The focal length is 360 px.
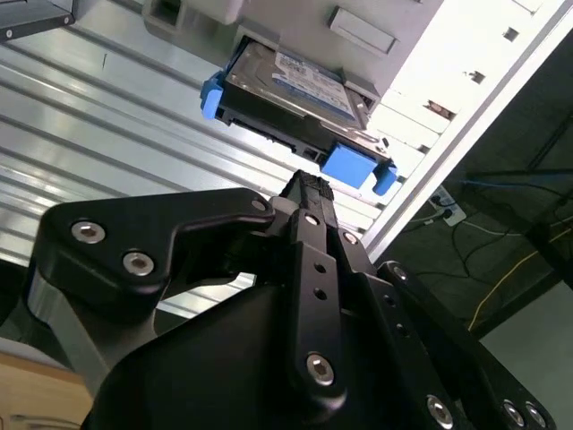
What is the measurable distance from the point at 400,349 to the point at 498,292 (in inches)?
72.55

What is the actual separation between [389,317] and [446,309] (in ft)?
0.119

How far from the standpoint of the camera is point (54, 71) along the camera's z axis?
0.329m

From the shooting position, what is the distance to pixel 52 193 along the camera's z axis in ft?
1.341

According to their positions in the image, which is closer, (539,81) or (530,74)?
(530,74)

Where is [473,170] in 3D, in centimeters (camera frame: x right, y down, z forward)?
(67.1, -14.9, 125.8)

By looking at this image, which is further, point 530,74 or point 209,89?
point 530,74

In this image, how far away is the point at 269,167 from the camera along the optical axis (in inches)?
15.10

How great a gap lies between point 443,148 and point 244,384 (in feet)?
1.173

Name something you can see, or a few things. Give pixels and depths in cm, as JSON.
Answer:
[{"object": "disk", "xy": [286, 90], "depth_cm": 20.7}]

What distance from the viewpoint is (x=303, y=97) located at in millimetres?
212

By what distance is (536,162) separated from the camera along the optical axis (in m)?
1.234

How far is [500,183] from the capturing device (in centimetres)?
124.9

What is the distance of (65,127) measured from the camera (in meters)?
0.362

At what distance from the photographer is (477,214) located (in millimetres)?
1379

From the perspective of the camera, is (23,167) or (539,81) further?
(539,81)

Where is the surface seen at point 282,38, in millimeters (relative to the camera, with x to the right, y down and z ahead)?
(-2, -147, 299)

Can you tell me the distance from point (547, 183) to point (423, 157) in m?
1.194
